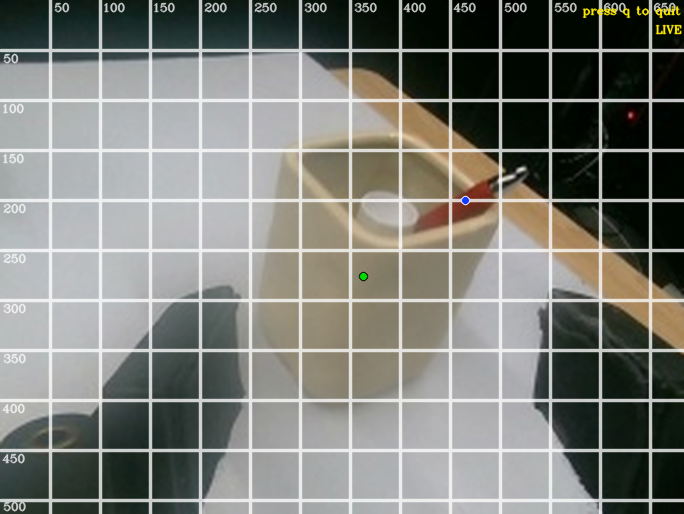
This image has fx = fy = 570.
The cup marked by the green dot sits 0.225 m from the camera.
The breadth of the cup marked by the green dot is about 0.093 m.
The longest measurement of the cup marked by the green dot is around 0.133 m.
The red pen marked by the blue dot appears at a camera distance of 0.248 m.
